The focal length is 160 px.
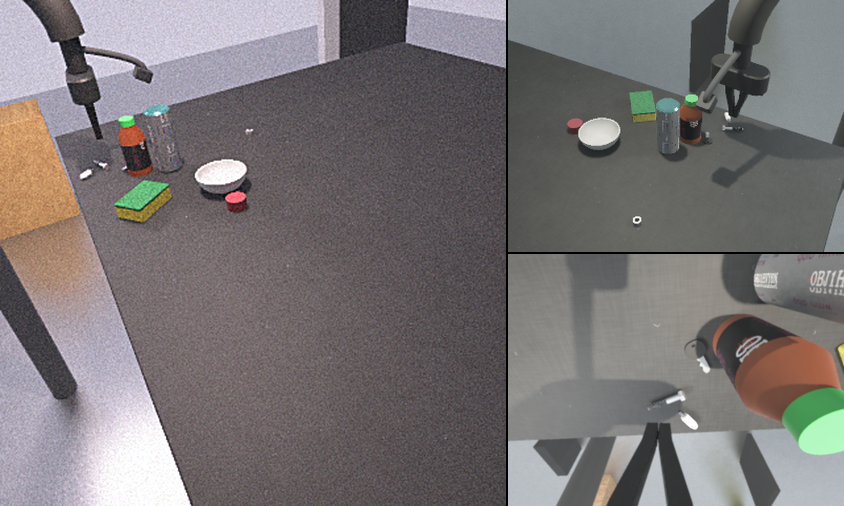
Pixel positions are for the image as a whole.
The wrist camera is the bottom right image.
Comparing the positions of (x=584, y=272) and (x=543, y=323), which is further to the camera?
(x=543, y=323)

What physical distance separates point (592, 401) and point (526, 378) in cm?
8.1

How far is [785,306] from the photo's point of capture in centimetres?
12.0

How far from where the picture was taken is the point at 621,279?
141 mm

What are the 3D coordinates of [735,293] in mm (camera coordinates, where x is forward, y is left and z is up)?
(150, -54, 80)

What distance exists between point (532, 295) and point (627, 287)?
8.9cm

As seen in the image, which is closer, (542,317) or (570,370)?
(542,317)

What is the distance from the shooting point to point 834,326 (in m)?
0.169

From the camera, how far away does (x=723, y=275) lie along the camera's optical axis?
0.142 m

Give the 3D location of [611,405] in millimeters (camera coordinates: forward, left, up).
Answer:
(219, 90, -36)

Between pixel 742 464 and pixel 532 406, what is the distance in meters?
2.043

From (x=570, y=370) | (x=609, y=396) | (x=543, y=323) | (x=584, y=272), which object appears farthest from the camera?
(x=609, y=396)

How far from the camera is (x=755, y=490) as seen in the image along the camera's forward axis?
1522 millimetres

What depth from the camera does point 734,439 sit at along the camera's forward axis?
1698 mm

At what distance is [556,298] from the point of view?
0.147 m

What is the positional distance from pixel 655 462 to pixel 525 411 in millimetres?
1927

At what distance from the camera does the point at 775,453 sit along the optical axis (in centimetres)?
183.7

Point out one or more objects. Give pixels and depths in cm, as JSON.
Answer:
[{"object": "bottle", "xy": [791, 384], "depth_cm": 8.2}, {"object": "key", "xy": [697, 352], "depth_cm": 17.7}, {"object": "can", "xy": [822, 273], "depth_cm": 7.7}, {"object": "bolt", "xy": [668, 400], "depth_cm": 20.4}, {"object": "plug", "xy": [688, 419], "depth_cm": 22.2}]
